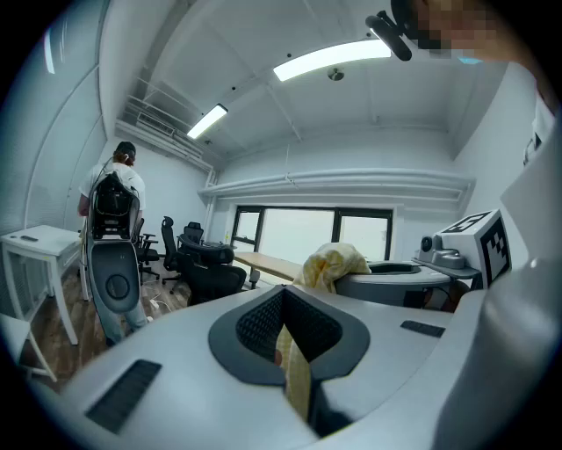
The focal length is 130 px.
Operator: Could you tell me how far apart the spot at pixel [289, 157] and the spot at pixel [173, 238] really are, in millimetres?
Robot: 2882 mm
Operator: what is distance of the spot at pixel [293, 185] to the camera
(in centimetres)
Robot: 230 cm
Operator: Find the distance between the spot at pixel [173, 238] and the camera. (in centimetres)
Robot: 203 cm
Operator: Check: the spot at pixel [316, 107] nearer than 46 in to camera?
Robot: no
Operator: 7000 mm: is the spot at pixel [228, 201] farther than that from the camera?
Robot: no
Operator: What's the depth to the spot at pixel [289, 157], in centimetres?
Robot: 279 cm
